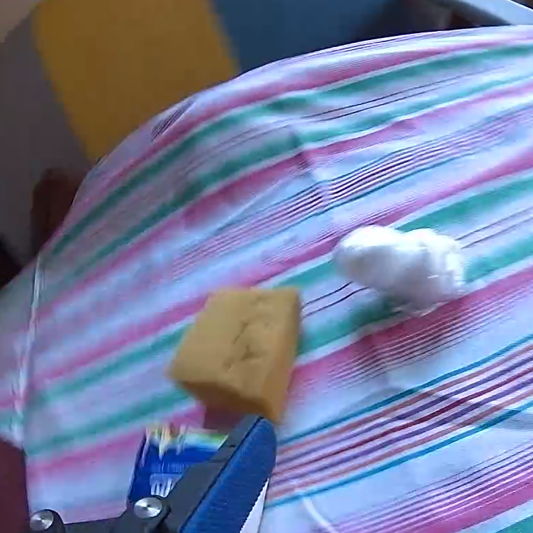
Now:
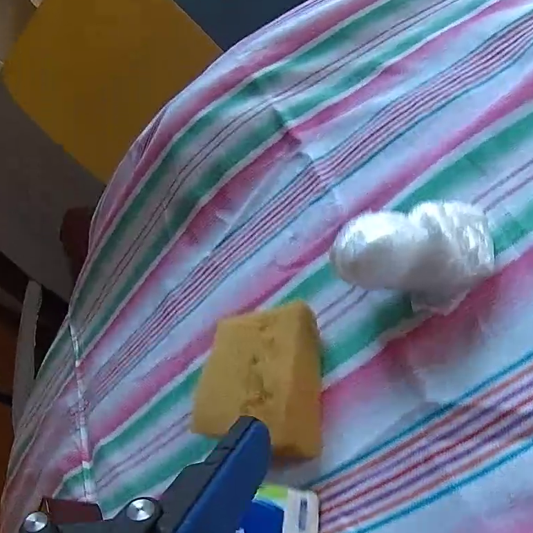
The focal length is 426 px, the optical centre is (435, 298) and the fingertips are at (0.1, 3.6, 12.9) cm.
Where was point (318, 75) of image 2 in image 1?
[338, 112]
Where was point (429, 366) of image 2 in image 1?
[397, 359]
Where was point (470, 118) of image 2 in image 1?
[462, 177]
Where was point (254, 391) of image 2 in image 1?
[237, 359]
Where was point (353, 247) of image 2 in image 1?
[358, 247]
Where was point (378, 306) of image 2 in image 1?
[360, 305]
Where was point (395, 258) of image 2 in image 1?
[389, 264]
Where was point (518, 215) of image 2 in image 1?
[488, 257]
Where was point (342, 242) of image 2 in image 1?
[346, 243]
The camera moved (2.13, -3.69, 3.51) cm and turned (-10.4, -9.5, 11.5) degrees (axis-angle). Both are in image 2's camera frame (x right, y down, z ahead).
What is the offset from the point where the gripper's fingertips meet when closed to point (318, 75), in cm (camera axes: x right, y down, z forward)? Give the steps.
In image 1: (338, 112)
Lens distortion: large, but it mostly cancels out here
Corrected for the turn = (338, 112) rotated by (10.4, 9.5, -11.5) degrees = (359, 38)
Shift in x = 359 − 318 = 41 px
Pixels from centre = 359 − 435 = -76 px
Depth = (focal length × move right − pixels from centre × move ahead) ÷ shift = (426 × 2.13 − (-76) × 3.51) ÷ 41 = (907.38 − (-266.76)) ÷ 41 = 1174.14 ÷ 41 = 28.6 cm
Right of the camera ≈ -9.0 cm
Down from the camera ≈ -17.2 cm
From the fingertips = (right, down, depth) − fingertips = (-9.0, -17.2, 28.6) − (0.1, 3.6, 12.9) = (-9.1, -20.8, 15.7) cm
Is that point where the fingertips would close? no
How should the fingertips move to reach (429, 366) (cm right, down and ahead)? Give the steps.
In image 1: (397, 359)
Lens distortion: small
Corrected for the turn = (397, 359) rotated by (10.4, 9.5, -11.5) degrees = (473, 281)
Shift in y = 281 − 366 = -85 px
Pixels from centre = 281 − 298 = -17 px
Depth = (focal length × move down − pixels from centre × move ahead) ÷ shift = (426 × (-3.69) − (-17) × 3.51) ÷ (-85) = (-1571.94 − (-59.67)) ÷ (-85) = -1512.27 ÷ (-85) = 17.8 cm
Right of the camera = (x − centre x) × depth ÷ focal length = (429 − 435) × 17.8 ÷ 426 = -0.3 cm
Down from the camera = (y − centre y) × depth ÷ focal length = (366 − 298) × 17.8 ÷ 426 = 2.8 cm
From the fingertips = (right, down, depth) − fingertips = (-0.3, 2.8, 17.8) − (0.1, 3.6, 12.9) = (-0.4, -0.8, 4.9) cm
Is that point where the fingertips would close? no
